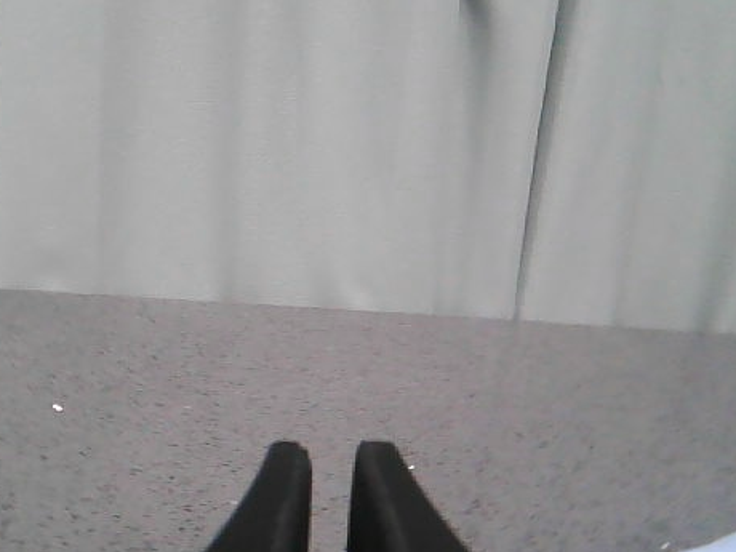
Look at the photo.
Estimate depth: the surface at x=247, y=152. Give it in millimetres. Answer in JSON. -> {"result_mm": 618}
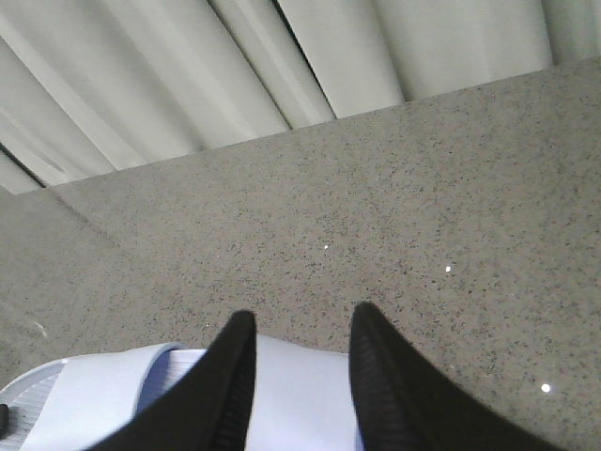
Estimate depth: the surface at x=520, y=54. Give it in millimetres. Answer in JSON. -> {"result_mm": 497}
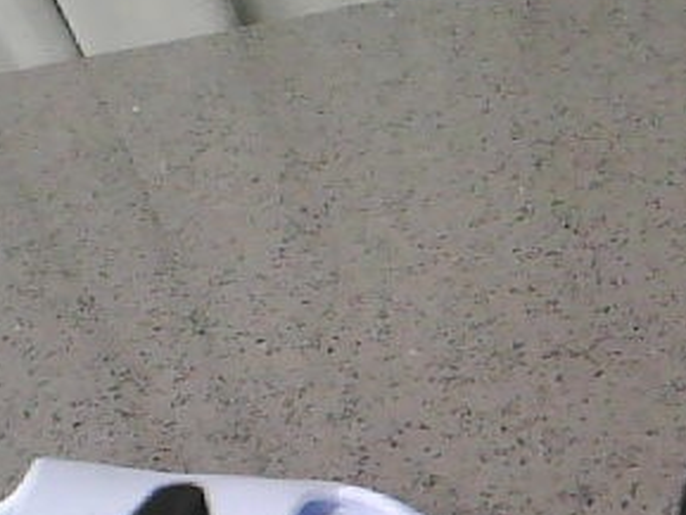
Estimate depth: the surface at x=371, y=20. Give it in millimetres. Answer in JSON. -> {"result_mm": 636}
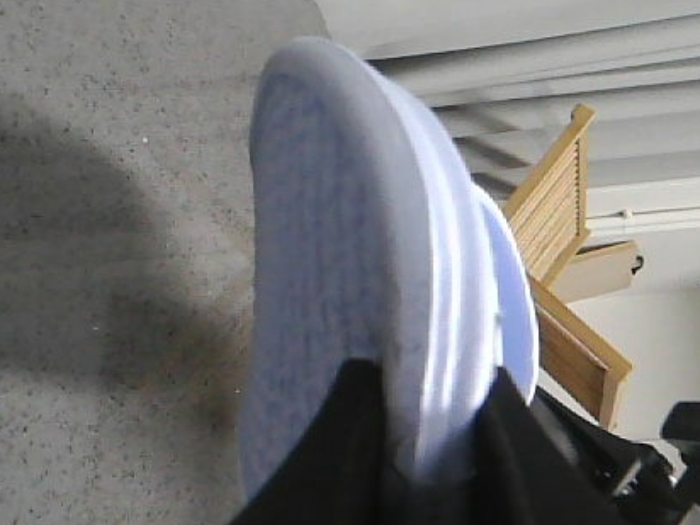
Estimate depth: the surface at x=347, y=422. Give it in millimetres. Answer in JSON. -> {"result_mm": 95}
